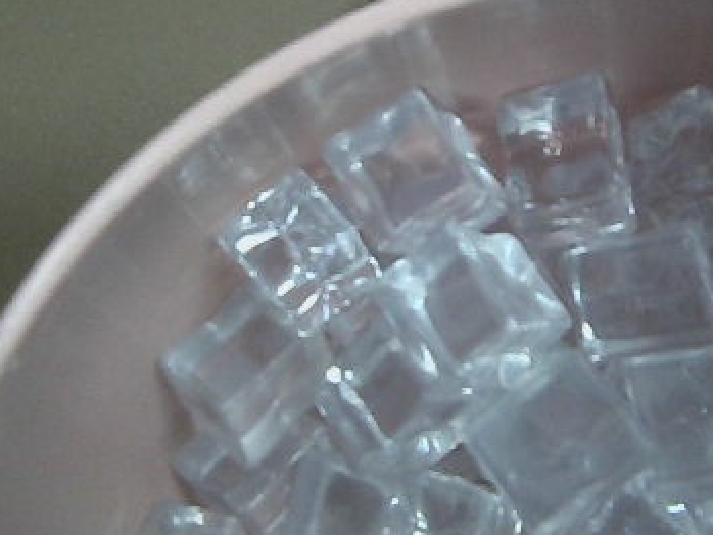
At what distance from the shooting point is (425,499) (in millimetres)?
167

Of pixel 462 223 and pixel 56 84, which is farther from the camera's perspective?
pixel 56 84

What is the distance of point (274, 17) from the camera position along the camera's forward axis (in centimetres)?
20.5

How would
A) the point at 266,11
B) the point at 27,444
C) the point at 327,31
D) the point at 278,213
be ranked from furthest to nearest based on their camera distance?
the point at 266,11 > the point at 278,213 > the point at 27,444 > the point at 327,31

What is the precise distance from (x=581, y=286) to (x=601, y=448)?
0.090ft

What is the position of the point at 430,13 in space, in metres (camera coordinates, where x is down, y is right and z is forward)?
(-0.030, 0.009, 0.109)

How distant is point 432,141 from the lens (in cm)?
15.7

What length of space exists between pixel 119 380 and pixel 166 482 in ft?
0.096

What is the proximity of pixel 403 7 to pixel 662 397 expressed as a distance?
86 millimetres

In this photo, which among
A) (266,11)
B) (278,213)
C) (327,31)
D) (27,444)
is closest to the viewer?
(327,31)

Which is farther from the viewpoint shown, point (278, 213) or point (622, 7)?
point (278, 213)

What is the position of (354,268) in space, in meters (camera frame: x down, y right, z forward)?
(0.000, 0.000, 0.162)

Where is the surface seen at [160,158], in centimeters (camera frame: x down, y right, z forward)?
(-1.3, -2.3, 11.4)

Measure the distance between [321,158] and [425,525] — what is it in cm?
6.6

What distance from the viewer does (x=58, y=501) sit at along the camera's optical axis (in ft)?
0.518

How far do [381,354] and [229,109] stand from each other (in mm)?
65

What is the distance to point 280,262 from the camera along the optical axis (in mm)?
163

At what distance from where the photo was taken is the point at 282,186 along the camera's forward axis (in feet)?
0.521

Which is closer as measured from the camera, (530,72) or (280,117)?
(280,117)

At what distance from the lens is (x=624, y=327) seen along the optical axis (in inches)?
6.36

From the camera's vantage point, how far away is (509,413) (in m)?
0.161

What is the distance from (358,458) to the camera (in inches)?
6.72
